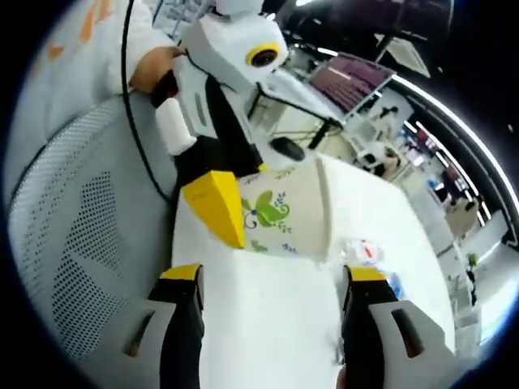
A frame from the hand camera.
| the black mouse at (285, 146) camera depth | 0.447 metres |
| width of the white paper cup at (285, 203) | 0.050 metres |
